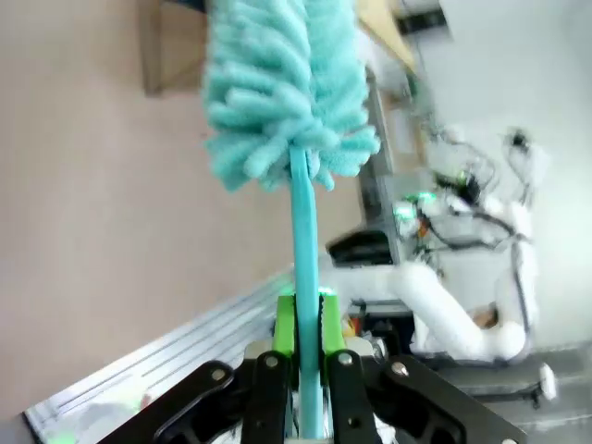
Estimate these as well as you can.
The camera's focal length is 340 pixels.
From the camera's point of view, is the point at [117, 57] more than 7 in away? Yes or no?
Yes
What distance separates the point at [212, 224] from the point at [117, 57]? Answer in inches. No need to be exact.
Roughly 13 in.
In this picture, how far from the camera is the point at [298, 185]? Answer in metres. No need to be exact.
0.14 m from the camera.
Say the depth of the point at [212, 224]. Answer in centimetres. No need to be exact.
Estimated at 60 cm.
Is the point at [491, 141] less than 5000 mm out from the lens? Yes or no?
Yes
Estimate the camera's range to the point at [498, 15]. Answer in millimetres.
2682 mm.
